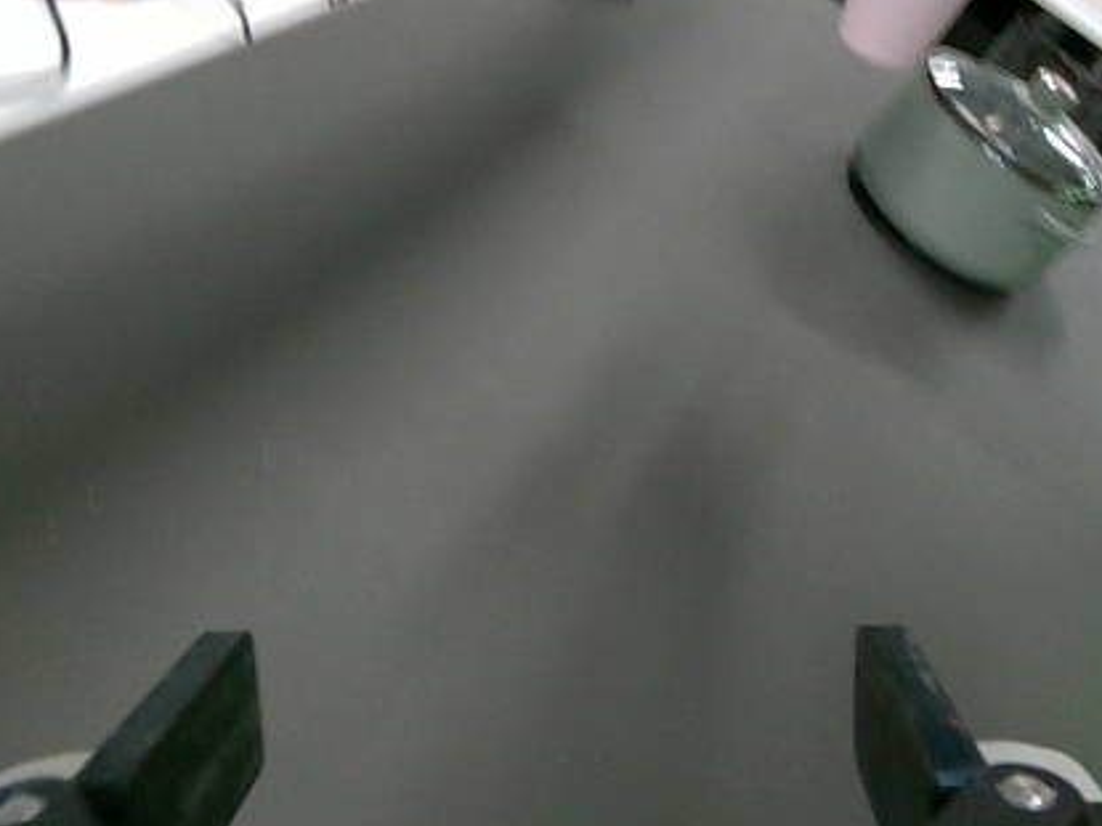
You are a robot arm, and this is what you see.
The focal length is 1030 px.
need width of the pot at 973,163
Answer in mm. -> 232 mm
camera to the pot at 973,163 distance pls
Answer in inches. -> 38.1 in
